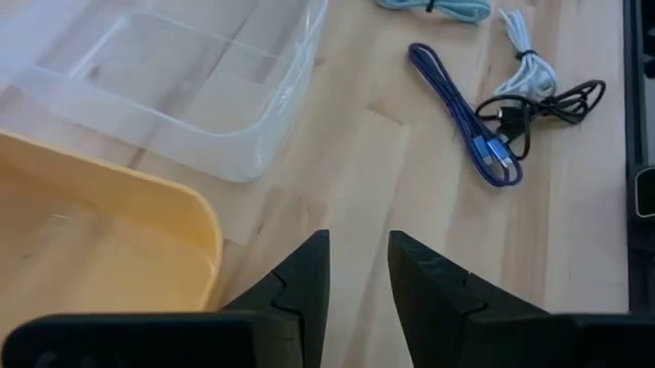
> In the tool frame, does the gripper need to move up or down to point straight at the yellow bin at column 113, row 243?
down
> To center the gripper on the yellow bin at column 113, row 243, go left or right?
left
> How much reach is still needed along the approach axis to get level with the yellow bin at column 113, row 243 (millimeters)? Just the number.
98
